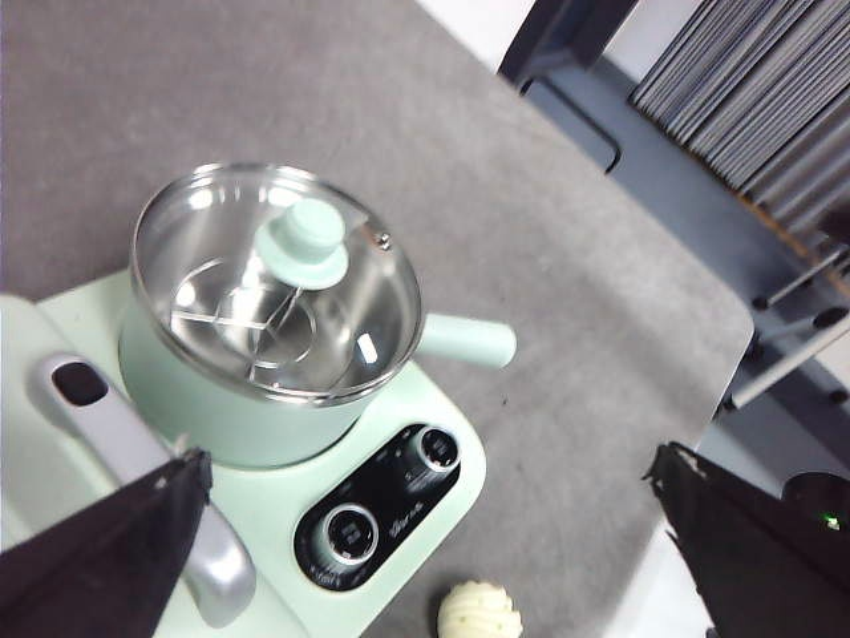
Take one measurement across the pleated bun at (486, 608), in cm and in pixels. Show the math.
Physical size ≈ 5.3 cm
Opposite edges: (438, 608), (517, 608)
Apparent size = 517 − 438 = 79 px
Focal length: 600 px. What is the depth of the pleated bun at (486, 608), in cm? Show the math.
Distance from the camera = focal length × physical size ÷ apparent size = 600 × 5.3 ÷ 79 = 40.3 cm
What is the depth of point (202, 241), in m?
0.341
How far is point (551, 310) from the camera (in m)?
0.654
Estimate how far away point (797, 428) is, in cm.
217.2
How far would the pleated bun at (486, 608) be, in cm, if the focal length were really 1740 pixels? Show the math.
Distance from the camera = focal length × physical size ÷ apparent size = 1740 × 5.3 ÷ 79 = 116.7 cm
